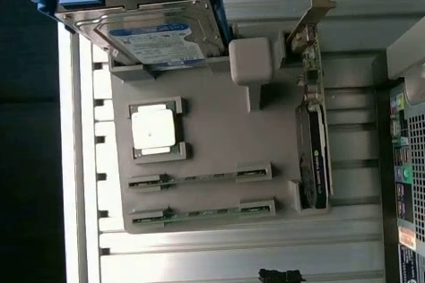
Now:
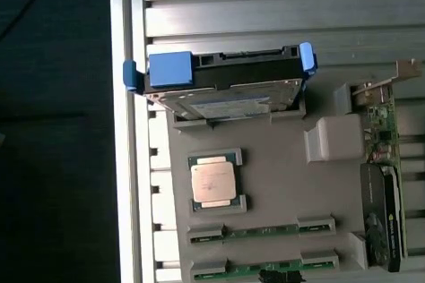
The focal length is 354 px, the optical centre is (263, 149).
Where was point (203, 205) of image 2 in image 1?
[144, 152]
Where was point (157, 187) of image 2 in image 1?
[101, 137]
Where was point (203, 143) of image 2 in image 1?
[145, 93]
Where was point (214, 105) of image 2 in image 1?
[139, 39]
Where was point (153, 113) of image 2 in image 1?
[98, 65]
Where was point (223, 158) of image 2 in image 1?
[163, 106]
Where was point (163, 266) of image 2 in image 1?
[107, 216]
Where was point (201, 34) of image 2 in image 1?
out of view
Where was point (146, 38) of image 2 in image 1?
out of view
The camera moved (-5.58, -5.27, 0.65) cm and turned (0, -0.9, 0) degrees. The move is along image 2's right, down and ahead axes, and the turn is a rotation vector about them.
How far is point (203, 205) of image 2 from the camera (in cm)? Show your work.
Same point in image 1: (144, 152)
Lens distortion: small
Without the rotation = (144, 152) rotated by (0, 0.9, 0) degrees = (150, 152)
Shift in x = 150 - 203 = -53 px
Pixels from centre = 150 - 263 = -113 px
Depth = (focal length · move right - pixels from centre · move ahead) / shift = (354 · (-5.58) - (-113) · 0.65) / (-53) = (-1975.32 - (-73.45)) / (-53) = -1901.87 / (-53) = 35.9 cm
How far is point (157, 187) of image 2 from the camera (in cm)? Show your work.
Same point in image 1: (101, 137)
Lens distortion: small
Without the rotation = (101, 137) rotated by (0, 0.9, 0) degrees = (108, 137)
Shift in y = 137 - 187 = -50 px
Pixels from centre = 137 - 149 = -12 px
Depth = (focal length · move down - pixels from centre · move ahead) / shift = (354 · (-5.27) - (-12) · 0.65) / (-50) = (-1865.58 - (-7.8)) / (-50) = -1857.78 / (-50) = 37.2 cm
